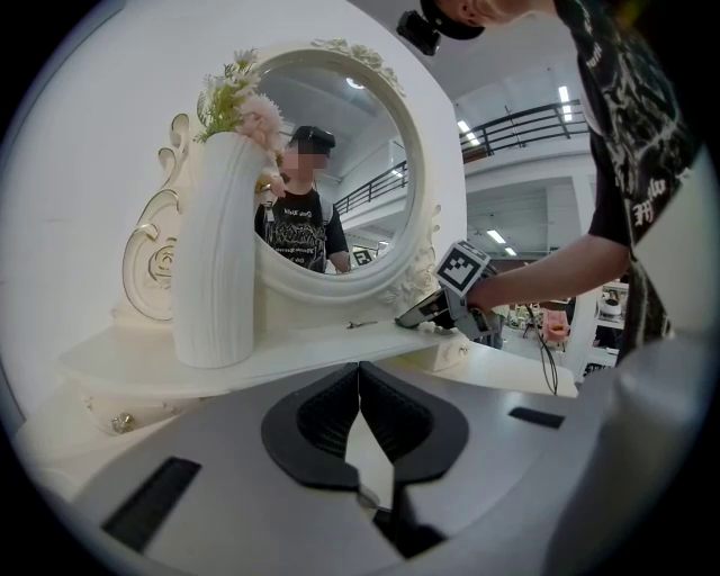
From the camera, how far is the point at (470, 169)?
Looks like 201.0 cm.

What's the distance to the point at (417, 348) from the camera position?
I'd say 25.8 cm.

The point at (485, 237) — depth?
Estimated at 351.8 cm.

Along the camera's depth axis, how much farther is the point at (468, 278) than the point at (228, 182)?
10.5 cm behind.

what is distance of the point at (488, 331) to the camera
It's roughly 23.9 cm from the lens.

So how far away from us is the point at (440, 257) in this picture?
I'd say 46.8 cm.

